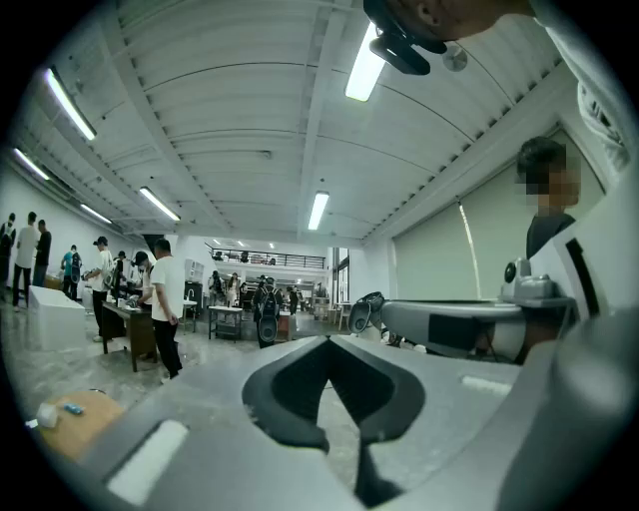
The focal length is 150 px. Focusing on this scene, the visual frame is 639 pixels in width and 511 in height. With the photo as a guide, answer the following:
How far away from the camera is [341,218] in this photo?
3175 millimetres

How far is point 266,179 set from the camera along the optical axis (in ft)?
6.708

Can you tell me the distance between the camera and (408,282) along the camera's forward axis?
2710mm

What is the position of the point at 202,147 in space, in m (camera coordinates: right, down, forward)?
(-1.544, -1.454, 1.311)

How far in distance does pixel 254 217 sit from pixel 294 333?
9.674 feet

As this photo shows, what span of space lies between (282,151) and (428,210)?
2395 mm

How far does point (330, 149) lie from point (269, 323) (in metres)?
2.800

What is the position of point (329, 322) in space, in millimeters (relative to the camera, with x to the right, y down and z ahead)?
(174, 2064, 4926)

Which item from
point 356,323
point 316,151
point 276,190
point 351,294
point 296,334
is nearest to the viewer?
point 316,151

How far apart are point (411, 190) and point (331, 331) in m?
3.734

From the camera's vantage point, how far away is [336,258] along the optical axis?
239.40 inches

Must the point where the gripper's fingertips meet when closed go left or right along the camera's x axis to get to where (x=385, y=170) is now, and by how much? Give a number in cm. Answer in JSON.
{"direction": "right", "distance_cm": 83.8}

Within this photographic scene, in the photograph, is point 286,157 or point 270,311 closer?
point 286,157

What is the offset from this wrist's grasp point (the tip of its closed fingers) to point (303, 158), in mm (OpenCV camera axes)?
(-288, -1392, 1592)

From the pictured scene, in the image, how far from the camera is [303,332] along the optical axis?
12.223 ft

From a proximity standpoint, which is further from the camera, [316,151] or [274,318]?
[274,318]

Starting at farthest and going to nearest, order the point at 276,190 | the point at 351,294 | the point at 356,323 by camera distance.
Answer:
the point at 351,294 > the point at 276,190 > the point at 356,323

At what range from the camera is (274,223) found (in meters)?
3.412

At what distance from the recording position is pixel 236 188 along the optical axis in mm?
2176

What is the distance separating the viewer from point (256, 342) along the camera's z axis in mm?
3168

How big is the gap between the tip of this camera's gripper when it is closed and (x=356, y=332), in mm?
2018

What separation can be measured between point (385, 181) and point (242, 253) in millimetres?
5184

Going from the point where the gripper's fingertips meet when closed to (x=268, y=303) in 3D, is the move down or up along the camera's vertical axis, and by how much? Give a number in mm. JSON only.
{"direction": "down", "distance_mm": 683}

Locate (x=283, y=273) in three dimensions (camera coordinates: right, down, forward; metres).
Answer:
(-1.598, 0.450, 5.645)

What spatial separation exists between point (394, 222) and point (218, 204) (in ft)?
11.677

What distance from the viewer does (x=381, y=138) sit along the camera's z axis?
1.354 metres

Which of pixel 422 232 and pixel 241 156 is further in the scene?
pixel 422 232
